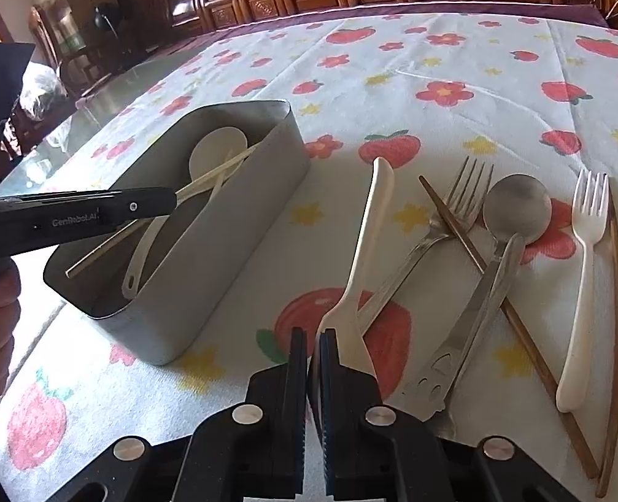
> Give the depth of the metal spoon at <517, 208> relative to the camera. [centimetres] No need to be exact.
20
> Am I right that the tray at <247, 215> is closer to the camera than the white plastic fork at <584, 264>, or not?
No
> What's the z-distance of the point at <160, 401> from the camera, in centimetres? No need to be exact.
19
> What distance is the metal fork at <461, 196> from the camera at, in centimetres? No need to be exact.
23
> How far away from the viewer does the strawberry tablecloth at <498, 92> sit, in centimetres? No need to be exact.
31
